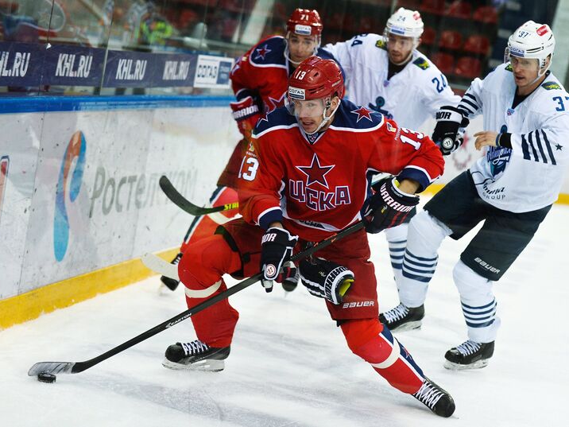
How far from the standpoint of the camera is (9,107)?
609 centimetres

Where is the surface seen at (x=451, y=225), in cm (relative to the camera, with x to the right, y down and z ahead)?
(66, 5, 704)

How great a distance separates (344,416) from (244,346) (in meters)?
1.21

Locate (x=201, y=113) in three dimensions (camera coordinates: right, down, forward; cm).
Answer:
(-43, -52, 937)

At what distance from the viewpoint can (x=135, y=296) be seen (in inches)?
308

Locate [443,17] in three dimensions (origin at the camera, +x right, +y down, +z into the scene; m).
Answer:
(1.46, -1.80, 16.39)

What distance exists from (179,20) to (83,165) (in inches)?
76.4

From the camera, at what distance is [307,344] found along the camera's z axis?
715 centimetres

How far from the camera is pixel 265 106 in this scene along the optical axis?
819 cm

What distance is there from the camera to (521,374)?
7.08 meters

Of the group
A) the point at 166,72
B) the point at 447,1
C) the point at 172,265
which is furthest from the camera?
the point at 447,1

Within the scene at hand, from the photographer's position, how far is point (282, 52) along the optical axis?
26.0 ft

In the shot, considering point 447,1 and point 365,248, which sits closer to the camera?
point 365,248

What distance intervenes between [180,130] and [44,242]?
216 centimetres

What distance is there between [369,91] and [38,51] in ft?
7.47

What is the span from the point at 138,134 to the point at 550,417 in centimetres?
260

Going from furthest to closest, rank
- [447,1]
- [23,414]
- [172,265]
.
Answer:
[447,1], [172,265], [23,414]

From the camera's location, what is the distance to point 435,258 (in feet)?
23.8

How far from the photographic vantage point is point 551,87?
6386 millimetres

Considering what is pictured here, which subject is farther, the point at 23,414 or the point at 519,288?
the point at 519,288

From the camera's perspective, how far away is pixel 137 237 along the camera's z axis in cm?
828

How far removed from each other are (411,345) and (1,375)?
2390 mm
